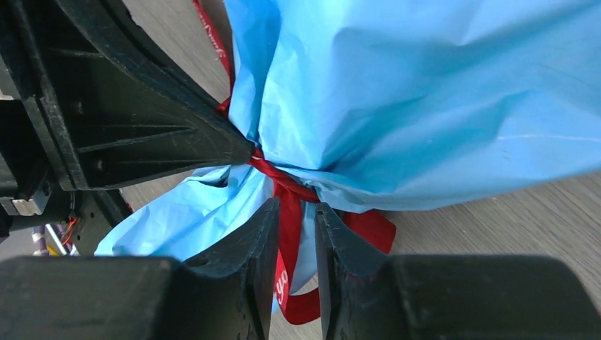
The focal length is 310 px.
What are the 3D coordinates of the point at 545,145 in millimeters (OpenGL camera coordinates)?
(88, 9, -109)

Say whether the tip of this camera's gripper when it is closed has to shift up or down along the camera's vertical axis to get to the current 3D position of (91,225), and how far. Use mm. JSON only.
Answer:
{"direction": "down", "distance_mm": 43}

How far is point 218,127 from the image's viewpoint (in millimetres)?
150

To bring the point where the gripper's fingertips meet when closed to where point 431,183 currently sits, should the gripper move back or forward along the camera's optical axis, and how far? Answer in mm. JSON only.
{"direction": "back", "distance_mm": 20}

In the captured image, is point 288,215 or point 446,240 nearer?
point 288,215

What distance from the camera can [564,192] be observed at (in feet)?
0.536

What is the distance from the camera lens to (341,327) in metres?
0.068

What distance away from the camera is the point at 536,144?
0.110 m

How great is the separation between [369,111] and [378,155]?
0.078ft

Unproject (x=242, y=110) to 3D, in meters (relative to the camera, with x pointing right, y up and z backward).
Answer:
(-0.029, 0.030, -0.151)

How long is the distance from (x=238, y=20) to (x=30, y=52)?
0.073 m

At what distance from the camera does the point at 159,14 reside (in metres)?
0.275

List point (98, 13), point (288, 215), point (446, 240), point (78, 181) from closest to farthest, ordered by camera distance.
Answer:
point (98, 13) < point (78, 181) < point (288, 215) < point (446, 240)

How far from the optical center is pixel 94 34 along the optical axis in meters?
0.100

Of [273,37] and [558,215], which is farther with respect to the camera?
[558,215]

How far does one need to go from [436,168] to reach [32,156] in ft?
0.539

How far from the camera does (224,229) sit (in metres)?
0.197

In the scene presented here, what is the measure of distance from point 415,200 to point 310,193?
5.5 cm

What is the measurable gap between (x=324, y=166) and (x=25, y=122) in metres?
0.124

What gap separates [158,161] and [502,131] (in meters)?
0.154

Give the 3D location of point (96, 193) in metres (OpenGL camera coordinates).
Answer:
(-0.226, -0.025, -0.333)

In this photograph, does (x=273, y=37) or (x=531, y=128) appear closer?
(x=531, y=128)

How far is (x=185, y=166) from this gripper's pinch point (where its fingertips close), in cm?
6.1

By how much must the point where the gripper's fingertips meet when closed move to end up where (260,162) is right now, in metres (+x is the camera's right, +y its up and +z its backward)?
(-0.019, 0.021, -0.015)

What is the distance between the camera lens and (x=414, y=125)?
130mm

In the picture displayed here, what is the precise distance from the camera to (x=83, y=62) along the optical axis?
0.113m

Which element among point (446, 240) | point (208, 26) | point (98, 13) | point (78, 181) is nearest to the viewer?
point (98, 13)
